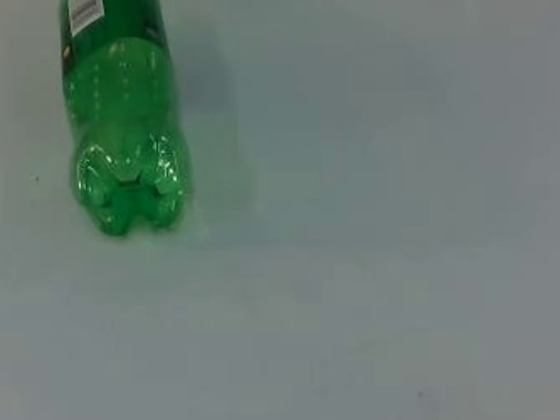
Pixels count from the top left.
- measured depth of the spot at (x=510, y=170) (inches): 22.1
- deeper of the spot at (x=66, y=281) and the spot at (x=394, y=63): spot at (x=394, y=63)
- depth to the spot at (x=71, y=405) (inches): 18.1
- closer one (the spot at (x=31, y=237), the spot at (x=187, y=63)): spot at (x=31, y=237)
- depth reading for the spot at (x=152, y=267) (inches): 20.4
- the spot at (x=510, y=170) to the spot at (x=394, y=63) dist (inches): 4.3
